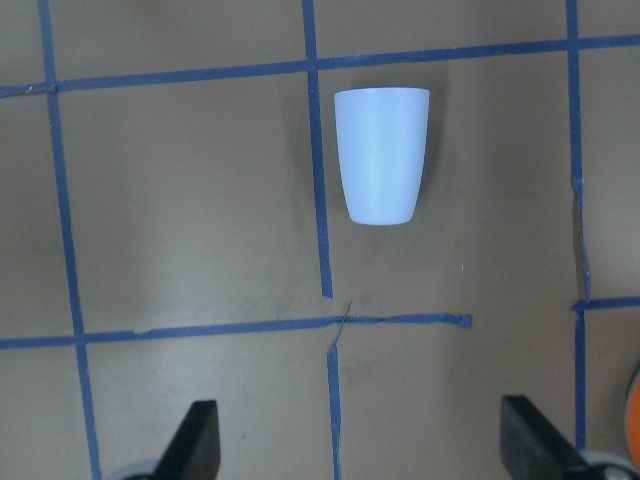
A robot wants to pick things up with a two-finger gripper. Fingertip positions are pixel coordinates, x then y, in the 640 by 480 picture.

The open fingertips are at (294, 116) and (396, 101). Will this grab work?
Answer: No

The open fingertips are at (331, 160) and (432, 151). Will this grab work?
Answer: Yes

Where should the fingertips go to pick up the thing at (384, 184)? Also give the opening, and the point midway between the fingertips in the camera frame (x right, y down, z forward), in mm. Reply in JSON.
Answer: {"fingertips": [[327, 160], [434, 159]], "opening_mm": 90, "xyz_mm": [50, -69, 391]}

